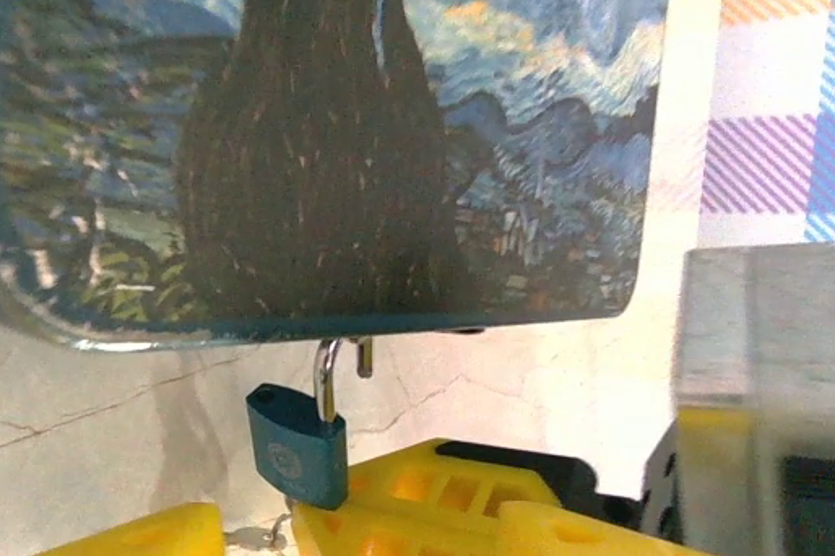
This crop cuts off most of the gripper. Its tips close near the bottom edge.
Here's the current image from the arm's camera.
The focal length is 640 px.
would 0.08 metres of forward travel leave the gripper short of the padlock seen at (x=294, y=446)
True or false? False.
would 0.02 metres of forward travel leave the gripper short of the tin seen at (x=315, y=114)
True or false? False.
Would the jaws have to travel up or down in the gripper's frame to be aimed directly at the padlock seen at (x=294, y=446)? Down.
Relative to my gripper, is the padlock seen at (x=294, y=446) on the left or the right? Left.
